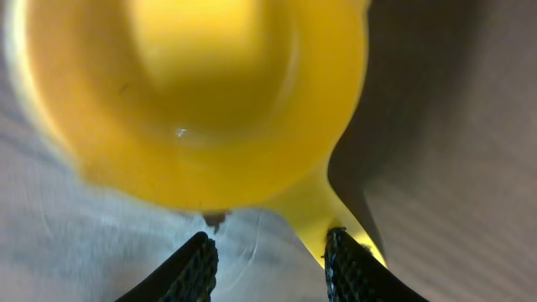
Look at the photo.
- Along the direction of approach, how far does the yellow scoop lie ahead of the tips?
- 1.2 cm
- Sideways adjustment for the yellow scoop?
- Left 2.4 cm
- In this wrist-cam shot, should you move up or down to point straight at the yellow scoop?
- Up
